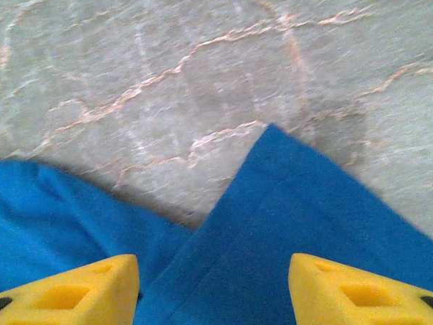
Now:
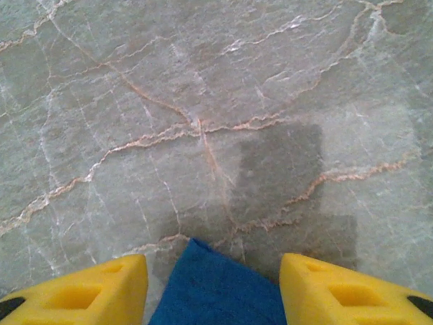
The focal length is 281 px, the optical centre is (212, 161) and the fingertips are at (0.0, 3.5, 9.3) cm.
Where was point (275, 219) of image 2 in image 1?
[349, 109]
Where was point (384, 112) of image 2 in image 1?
out of view
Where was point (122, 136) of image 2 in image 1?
[212, 31]
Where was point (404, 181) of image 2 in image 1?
out of view
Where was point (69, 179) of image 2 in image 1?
[160, 70]
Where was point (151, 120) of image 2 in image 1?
[241, 16]
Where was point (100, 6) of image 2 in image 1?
out of view
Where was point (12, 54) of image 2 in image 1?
out of view
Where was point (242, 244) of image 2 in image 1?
[314, 131]
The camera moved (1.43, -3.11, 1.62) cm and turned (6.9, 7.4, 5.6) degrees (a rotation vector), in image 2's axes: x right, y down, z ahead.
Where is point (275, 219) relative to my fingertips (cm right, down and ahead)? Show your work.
Same point in image 1: (349, 109)
Lens distortion: small
With the camera's turn undone = (349, 109) rotated by (-6.9, -7.4, -5.6) degrees = (301, 135)
Parallax in y = 135 - 219 = -84 px
Pixels from centre = 135 - 161 = -26 px
Depth = (focal length * move down - pixels from centre * move ahead) / parallax = (281 * (-3.11) - (-26) * 1.62) / (-84) = (-873.91 - (-42.12)) / (-84) = -831.79 / (-84) = 9.9 cm
Right of the camera = (x - centre x) * depth / focal length = (275 - 212) * 9.9 / 281 = 2.2 cm
Down from the camera = (y - centre y) * depth / focal length = (219 - 161) * 9.9 / 281 = 2.0 cm
Offset = (right, down, depth) - fingertips = (2.2, 2.0, 9.9) - (0.0, 3.5, 9.3) = (2.2, -1.5, 0.6) cm
Between the fingers? maybe
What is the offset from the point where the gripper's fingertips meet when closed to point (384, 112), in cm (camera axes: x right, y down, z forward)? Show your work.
Same point in image 1: out of view, so can't triangulate
Depth: about 8.9 cm
Right of the camera = (x - centre x) * depth / focal length = (384 - 212) * 8.9 / 281 = 5.4 cm
Down from the camera = (y - centre y) * depth / focal length = (112 - 161) * 8.9 / 281 = -1.6 cm
Offset = (right, down, depth) - fingertips = (5.4, -1.6, 8.9) - (0.0, 3.5, 9.3) = (5.4, -5.1, -0.4) cm
Between the fingers? no
